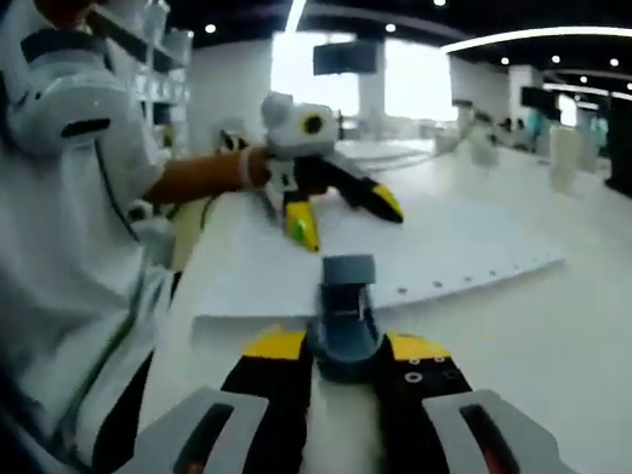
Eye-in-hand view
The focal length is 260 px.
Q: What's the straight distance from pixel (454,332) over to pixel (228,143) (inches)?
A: Between pixel (454,332) and pixel (228,143), the distance is 132.0 inches.
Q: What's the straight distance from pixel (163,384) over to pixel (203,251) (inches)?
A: Between pixel (163,384) and pixel (203,251), the distance is 5.7 inches.
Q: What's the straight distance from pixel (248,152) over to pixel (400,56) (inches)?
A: Between pixel (248,152) and pixel (400,56), the distance is 204.9 inches.
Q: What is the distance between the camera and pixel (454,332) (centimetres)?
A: Looking through the camera, pixel (454,332) is about 12.0 centimetres away.
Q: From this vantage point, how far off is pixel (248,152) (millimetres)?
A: From the viewpoint of this photo, pixel (248,152) is 372 millimetres away.
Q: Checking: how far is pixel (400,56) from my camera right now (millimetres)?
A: The range from the camera to pixel (400,56) is 3930 millimetres.
